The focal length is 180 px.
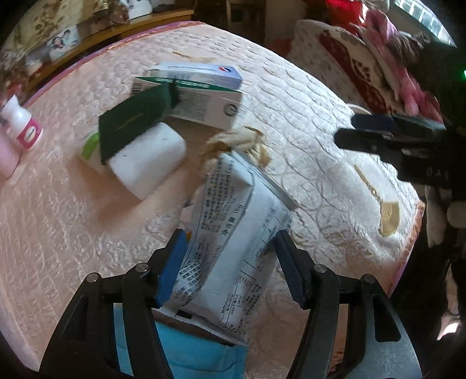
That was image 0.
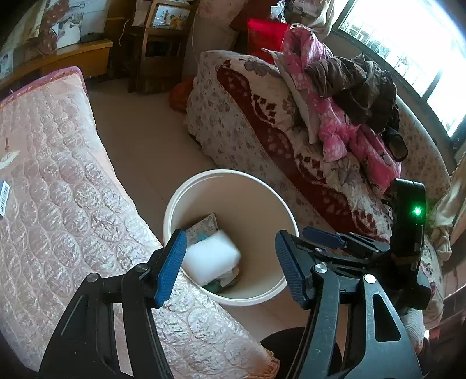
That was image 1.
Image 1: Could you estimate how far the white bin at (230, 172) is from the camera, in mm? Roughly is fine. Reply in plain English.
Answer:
About 367 mm from the camera.
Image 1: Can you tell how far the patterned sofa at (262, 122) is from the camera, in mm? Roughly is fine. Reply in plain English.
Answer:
About 551 mm.
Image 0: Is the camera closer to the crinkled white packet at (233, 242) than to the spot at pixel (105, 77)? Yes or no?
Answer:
yes
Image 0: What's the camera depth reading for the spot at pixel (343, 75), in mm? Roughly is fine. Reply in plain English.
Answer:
Its depth is about 538 mm.
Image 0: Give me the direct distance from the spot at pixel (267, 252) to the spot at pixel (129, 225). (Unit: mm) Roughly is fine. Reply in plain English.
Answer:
Best guess: 111 mm.
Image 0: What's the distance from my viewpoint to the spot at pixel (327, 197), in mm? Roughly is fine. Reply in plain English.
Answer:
The depth is 157 mm.
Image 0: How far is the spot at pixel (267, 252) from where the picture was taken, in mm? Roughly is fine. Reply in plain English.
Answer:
Roughly 109 mm from the viewpoint.
